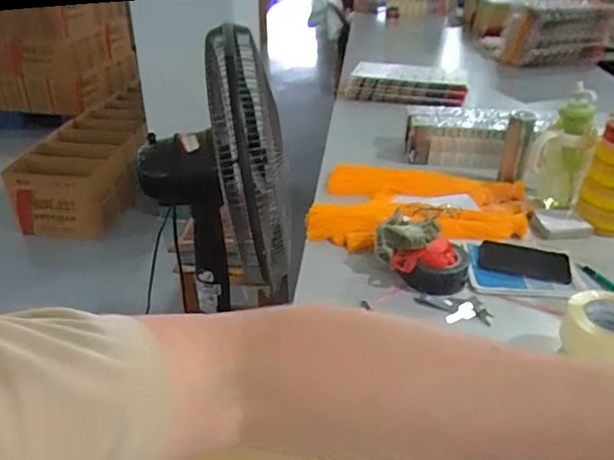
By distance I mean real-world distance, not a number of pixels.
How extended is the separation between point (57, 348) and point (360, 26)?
7.760ft

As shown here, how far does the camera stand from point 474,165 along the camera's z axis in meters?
1.32

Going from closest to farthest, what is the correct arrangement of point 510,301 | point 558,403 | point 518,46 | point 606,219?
point 558,403 → point 510,301 → point 606,219 → point 518,46

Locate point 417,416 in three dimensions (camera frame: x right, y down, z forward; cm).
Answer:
(5.6, 9.4, 27.2)

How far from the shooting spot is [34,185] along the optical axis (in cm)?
211.3

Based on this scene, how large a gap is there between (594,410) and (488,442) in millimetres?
52

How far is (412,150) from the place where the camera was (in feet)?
4.23

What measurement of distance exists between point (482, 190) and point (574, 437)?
0.97 metres

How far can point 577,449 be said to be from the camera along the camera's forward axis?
0.860ft

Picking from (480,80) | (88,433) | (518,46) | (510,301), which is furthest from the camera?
(480,80)

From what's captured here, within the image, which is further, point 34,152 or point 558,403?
point 34,152

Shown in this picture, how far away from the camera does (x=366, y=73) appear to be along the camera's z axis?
153.5 centimetres

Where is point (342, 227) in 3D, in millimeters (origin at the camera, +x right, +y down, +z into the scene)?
(70, -6, 1059)

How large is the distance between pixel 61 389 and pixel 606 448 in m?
0.25

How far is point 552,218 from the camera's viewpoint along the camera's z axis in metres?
1.10

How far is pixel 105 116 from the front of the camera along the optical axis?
1.92 metres

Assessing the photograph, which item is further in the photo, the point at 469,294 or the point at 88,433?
the point at 469,294

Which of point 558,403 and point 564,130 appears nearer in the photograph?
point 558,403

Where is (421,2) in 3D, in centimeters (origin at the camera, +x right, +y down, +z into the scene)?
(52.5, -103.9, 246.7)

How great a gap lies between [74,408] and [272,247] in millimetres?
565

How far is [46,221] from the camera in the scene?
2.21 metres

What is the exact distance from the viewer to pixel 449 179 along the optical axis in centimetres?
123.8

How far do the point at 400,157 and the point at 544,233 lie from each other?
477 millimetres
